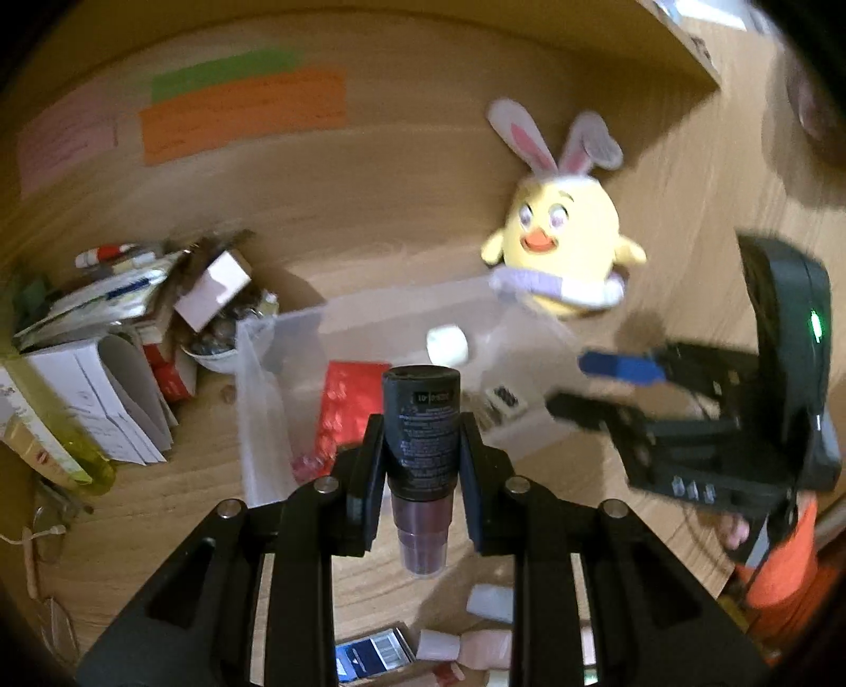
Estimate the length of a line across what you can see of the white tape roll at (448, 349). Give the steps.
Real size ~ 3.8 cm
Edge pixels: (427, 350), (467, 342)
Apparent size = sqrt((467 - 427)**2 + (350 - 342)**2) = 41 px
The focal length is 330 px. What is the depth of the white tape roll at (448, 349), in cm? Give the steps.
Distance from the camera = focal length * real size / apparent size = 330 * 3.8 / 41 = 30.6 cm
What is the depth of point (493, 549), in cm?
6.4
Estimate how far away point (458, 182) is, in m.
0.364
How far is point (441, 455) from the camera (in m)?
0.103
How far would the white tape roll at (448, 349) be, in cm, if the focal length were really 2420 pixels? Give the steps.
Distance from the camera = focal length * real size / apparent size = 2420 * 3.8 / 41 = 224.3 cm
